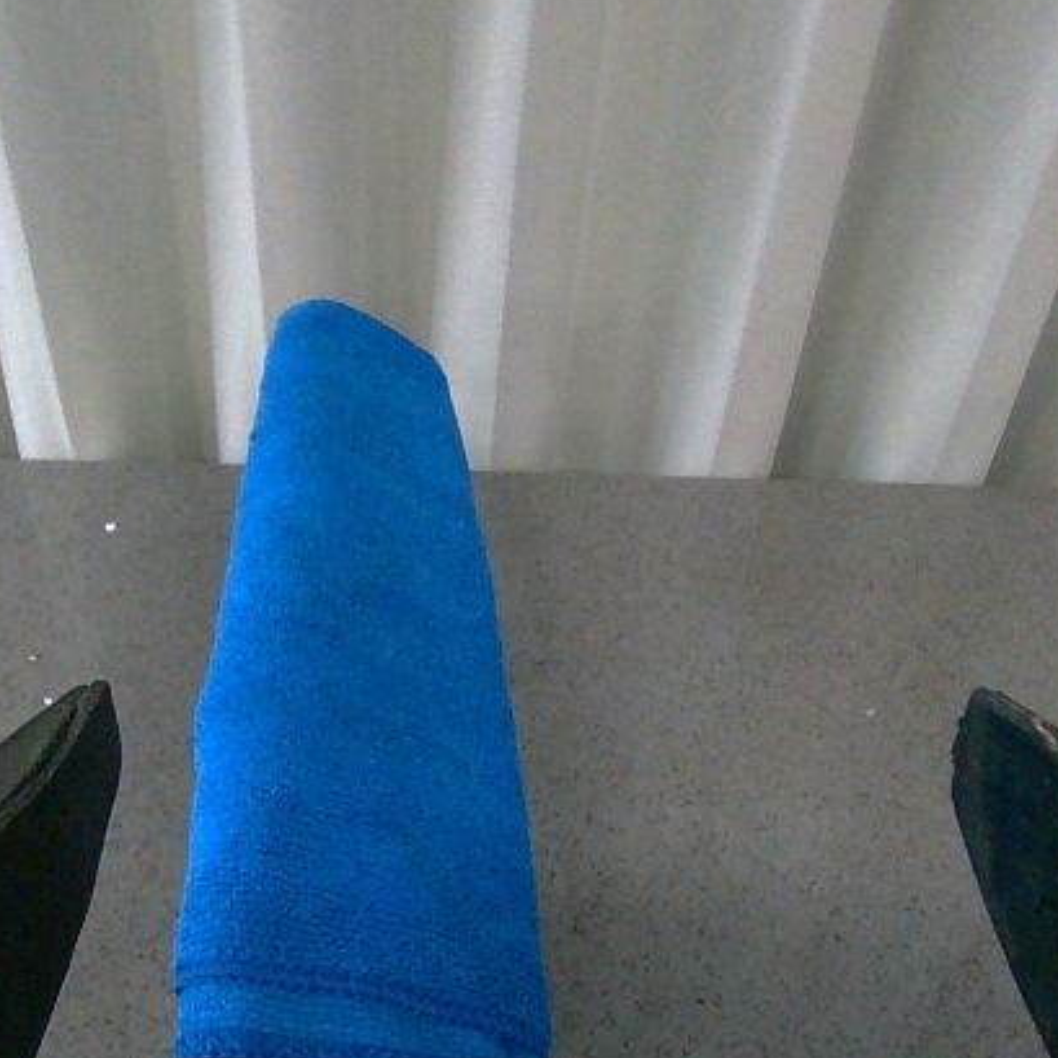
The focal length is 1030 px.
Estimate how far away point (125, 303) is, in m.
0.68
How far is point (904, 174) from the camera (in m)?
0.64
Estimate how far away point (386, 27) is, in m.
0.59
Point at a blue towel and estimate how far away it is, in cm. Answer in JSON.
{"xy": [360, 929], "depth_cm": 24.9}
